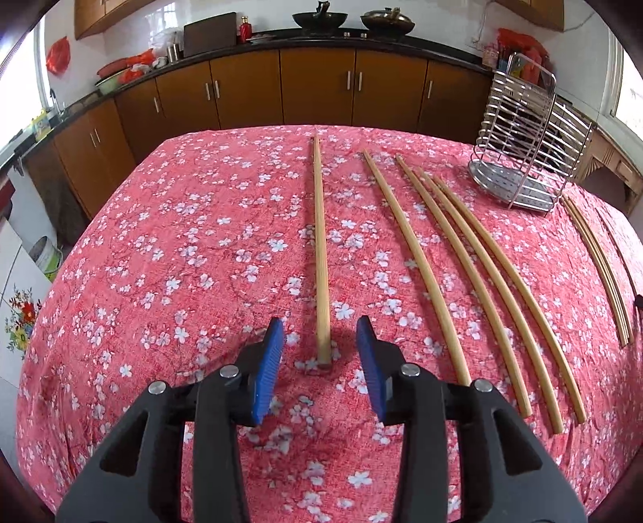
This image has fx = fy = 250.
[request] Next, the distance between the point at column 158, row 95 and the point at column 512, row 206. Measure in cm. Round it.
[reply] 167 cm.
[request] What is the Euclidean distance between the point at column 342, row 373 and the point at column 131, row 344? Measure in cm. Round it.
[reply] 13 cm.
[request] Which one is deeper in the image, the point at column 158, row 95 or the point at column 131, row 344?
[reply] The point at column 158, row 95.
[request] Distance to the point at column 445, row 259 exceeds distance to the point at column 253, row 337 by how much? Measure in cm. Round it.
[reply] 4 cm.
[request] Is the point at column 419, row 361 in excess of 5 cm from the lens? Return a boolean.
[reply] True
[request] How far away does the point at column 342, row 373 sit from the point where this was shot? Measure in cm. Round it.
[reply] 11 cm.
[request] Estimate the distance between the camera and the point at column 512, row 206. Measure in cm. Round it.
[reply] 21 cm.
